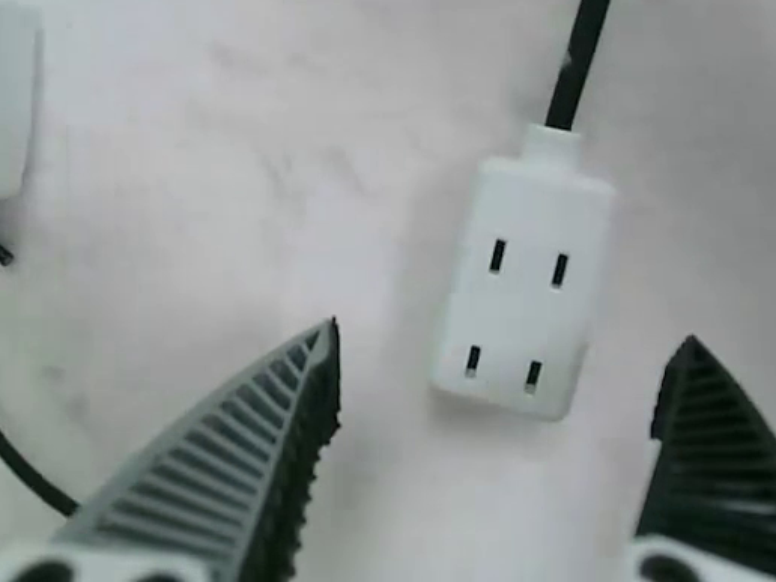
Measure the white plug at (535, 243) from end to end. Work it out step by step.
Actual span ≈ 5.7 cm
Edge pixels: (498, 403), (562, 130)
Apparent span = sqrt((562 - 498)^2 + (403 - 130)^2) = 280 px
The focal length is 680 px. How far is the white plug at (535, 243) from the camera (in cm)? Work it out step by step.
Depth = focal length * actual span / apparent span = 680 * 5.7 / 280 = 13.8 cm
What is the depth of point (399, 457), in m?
0.160
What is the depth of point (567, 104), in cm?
14.1
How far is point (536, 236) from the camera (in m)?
0.135
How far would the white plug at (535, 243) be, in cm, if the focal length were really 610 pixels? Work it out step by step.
Depth = focal length * actual span / apparent span = 610 * 5.7 / 280 = 12.4 cm
